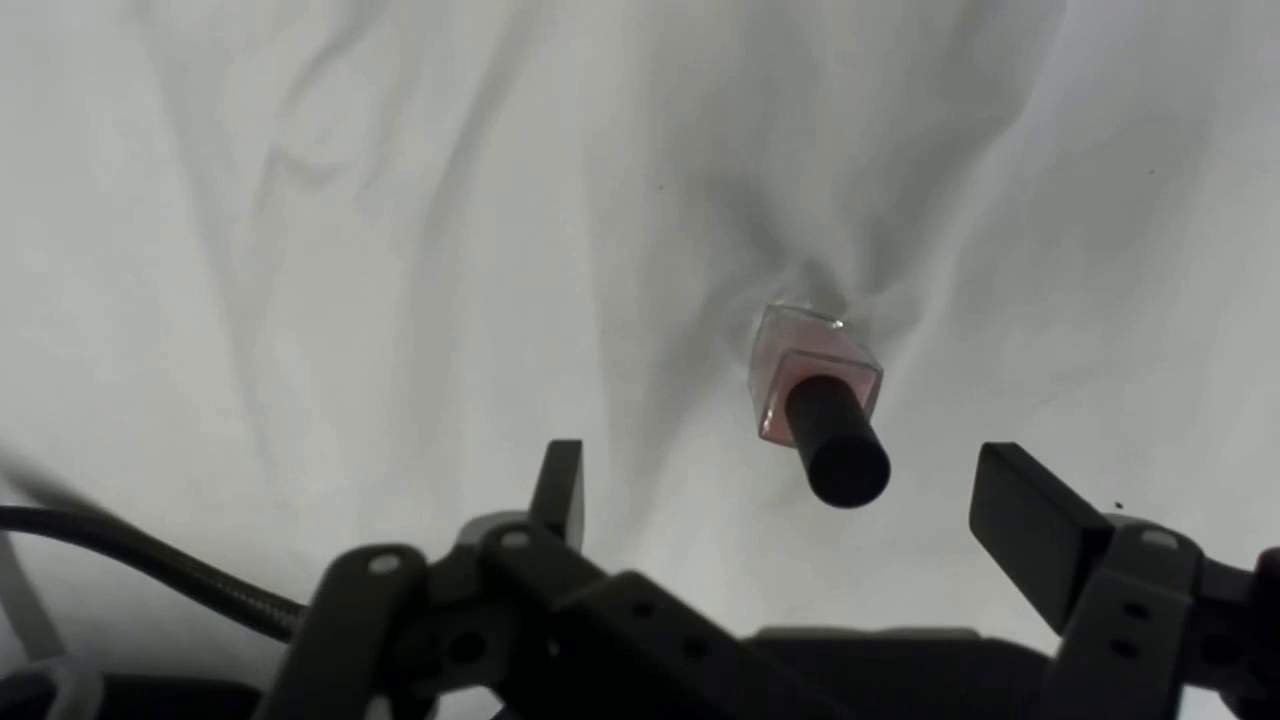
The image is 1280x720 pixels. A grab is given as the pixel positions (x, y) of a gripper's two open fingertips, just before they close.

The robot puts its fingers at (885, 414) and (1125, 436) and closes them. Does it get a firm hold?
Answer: No

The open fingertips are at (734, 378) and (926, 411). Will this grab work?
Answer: Yes

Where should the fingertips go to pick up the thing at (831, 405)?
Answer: [[738, 400], [908, 437]]

